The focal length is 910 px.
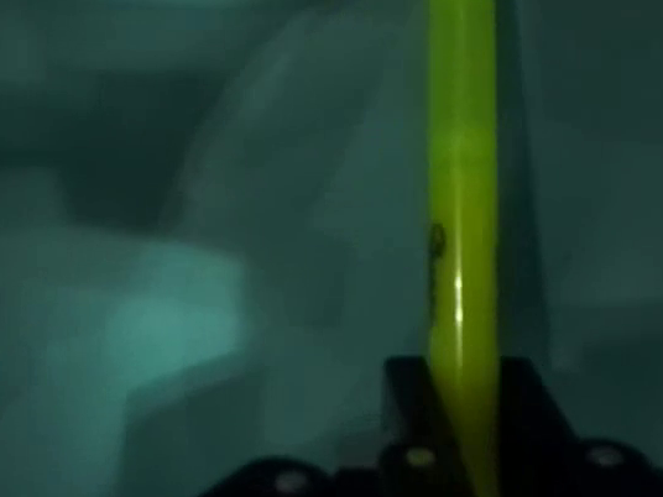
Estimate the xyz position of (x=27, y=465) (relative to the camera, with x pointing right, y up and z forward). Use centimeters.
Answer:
(-5.5, -3.9, 15.9)

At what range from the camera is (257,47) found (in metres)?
0.185

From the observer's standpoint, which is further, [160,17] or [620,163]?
[620,163]

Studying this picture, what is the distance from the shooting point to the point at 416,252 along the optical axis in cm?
20.1

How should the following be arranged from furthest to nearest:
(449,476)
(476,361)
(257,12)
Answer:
1. (257,12)
2. (476,361)
3. (449,476)

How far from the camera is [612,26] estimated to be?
0.178m

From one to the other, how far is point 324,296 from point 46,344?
0.064m

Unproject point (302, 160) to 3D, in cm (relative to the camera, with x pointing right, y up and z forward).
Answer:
(-0.6, 1.9, 19.5)

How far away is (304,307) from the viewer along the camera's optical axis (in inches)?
8.07

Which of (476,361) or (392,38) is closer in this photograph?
(476,361)

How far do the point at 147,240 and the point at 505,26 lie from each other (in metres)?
0.084

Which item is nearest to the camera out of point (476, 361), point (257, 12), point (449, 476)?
point (449, 476)

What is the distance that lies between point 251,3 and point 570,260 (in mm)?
87

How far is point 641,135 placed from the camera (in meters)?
0.189

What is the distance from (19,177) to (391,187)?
0.254 feet

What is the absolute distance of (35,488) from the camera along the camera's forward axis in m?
0.159

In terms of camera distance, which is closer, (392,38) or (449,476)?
(449,476)

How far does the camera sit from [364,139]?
194 mm

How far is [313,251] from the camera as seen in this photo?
0.201 metres

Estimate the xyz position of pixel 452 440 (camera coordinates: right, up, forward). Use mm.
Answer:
(18, -29, 134)

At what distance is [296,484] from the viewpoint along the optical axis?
11.7 centimetres

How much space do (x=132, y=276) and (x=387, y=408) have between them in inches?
2.61

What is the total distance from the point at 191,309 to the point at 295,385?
1.21 inches
